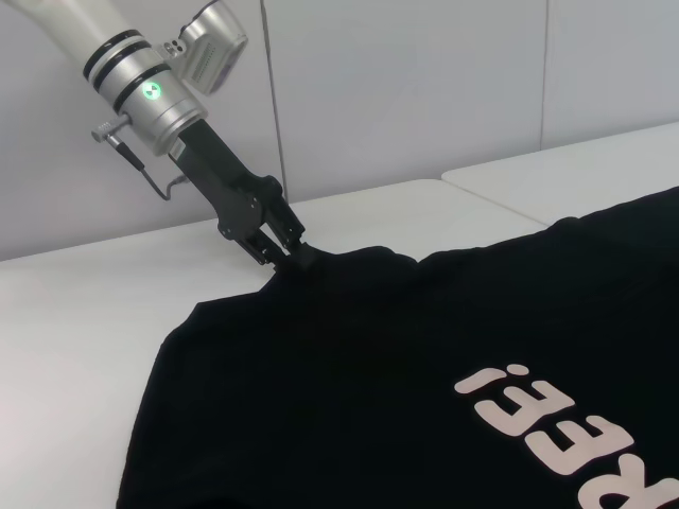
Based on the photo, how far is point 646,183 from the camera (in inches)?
29.87

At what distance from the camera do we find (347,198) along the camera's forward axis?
813 millimetres

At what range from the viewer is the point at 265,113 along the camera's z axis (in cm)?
77.9

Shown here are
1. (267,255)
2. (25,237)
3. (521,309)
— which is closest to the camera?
(521,309)

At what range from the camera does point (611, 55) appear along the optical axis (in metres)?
0.935

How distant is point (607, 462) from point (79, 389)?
0.345 metres

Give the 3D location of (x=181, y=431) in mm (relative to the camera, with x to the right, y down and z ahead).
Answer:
(-100, 107, 395)

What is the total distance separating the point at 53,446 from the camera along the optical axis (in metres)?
0.400

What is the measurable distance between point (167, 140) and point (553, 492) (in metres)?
0.391

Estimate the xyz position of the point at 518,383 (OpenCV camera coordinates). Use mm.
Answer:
(110, 81, 411)

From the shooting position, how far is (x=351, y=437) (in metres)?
0.375

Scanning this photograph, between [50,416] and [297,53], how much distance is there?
1.651 ft

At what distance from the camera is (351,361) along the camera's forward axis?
0.449m

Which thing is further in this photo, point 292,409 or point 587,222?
point 587,222

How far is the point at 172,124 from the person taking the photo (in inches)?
20.78

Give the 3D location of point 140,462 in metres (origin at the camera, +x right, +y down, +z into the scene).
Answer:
(-0.118, 0.118, 0.371)

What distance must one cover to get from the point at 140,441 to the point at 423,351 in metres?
0.195

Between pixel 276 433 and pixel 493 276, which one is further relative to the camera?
pixel 493 276

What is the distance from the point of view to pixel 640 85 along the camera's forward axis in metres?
0.974

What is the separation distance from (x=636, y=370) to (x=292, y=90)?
0.521 metres

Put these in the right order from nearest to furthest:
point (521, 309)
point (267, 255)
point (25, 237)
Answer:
point (521, 309)
point (267, 255)
point (25, 237)

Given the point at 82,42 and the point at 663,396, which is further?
the point at 82,42

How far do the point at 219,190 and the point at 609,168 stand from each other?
530 mm
